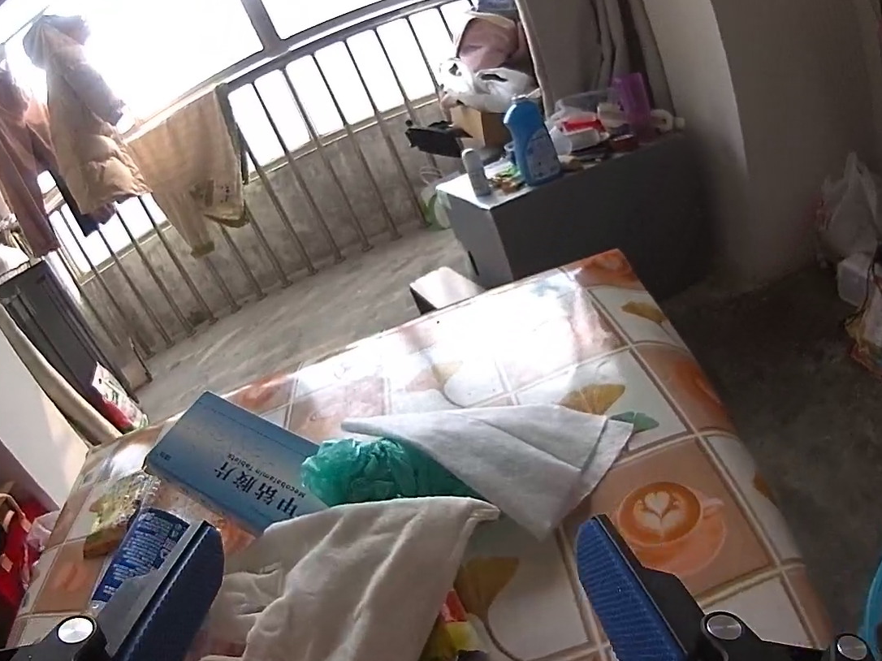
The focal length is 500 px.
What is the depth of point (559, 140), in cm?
98.3
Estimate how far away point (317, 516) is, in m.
0.250
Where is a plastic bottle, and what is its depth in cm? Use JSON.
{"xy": [533, 145], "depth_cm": 89.5}
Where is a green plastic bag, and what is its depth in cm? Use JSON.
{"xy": [348, 472], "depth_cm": 25.7}
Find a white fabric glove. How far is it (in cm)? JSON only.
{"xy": [334, 600], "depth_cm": 21.3}
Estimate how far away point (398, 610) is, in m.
0.201
